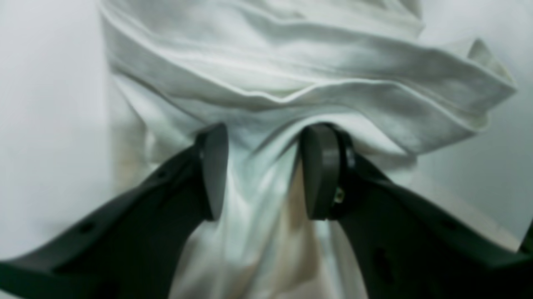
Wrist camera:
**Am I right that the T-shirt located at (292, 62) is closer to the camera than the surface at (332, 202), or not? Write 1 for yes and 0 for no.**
0

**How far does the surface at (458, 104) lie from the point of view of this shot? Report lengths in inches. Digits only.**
4.7

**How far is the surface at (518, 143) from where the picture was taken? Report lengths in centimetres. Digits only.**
14.0

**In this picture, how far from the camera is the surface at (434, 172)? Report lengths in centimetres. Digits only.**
14.7

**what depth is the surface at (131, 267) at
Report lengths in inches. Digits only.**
2.5

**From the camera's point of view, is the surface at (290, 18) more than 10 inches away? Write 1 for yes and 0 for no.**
0

